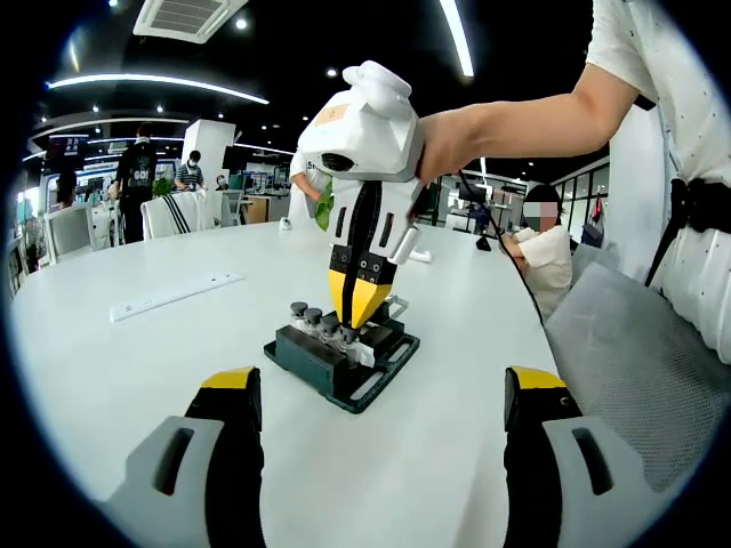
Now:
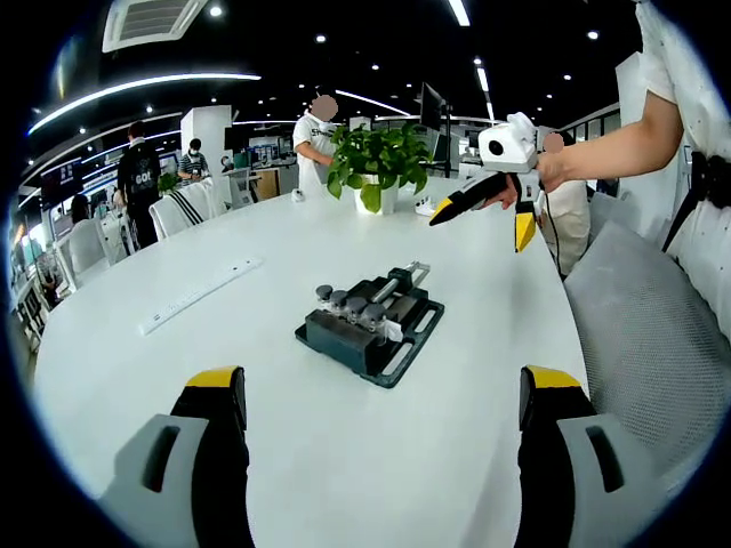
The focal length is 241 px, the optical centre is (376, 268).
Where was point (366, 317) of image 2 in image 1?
[338, 338]
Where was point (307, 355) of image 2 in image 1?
[274, 371]
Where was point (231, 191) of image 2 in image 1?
[222, 209]
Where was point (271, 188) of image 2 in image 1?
[260, 216]
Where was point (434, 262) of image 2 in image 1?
[413, 299]
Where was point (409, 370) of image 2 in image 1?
[379, 397]
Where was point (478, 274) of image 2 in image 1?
[456, 313]
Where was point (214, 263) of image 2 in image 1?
[194, 271]
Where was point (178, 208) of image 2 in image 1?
[169, 212]
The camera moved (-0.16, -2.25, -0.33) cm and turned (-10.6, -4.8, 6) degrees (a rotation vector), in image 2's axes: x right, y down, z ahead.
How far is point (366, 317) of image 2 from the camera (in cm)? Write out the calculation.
Same point in image 1: (338, 338)
Lens distortion: small
With the camera's turn undone = (338, 338) rotated by (10.6, 4.8, -6) degrees = (364, 294)
Shift in y = 294 - 317 = -23 px
Pixels from centre = 294 - 268 = 26 px
Depth = (focal length · move down - pixels from centre · move ahead) / shift = (241 · (-2.25) - 26 · (-0.33)) / (-23) = (-542.25 - (-8.58)) / (-23) = -533.67 / (-23) = 23.2 cm
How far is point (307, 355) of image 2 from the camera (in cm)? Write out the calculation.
Same point in image 1: (274, 371)
Lens distortion: too large to triangulate
Depth ≈ 25.3 cm
